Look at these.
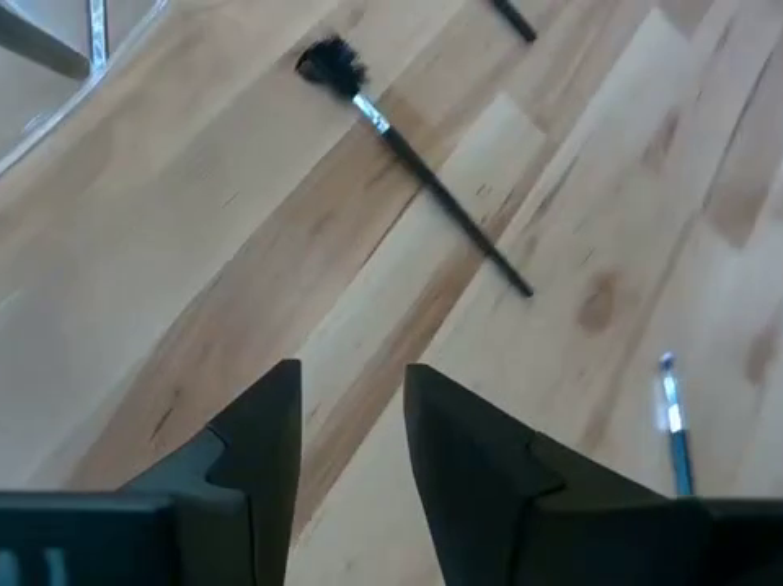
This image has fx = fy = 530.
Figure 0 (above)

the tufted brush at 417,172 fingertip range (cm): 16
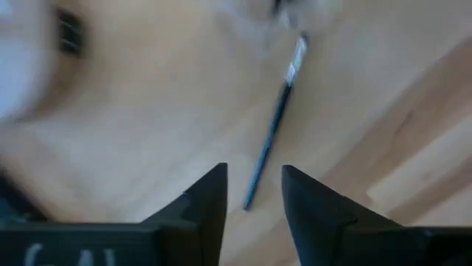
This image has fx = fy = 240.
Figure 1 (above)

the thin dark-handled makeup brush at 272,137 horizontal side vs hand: right
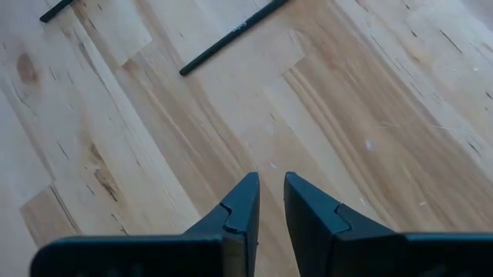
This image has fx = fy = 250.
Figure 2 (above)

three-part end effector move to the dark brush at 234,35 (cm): 2 to the left, 6 up and 10 forward
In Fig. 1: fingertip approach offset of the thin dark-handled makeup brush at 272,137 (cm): 7
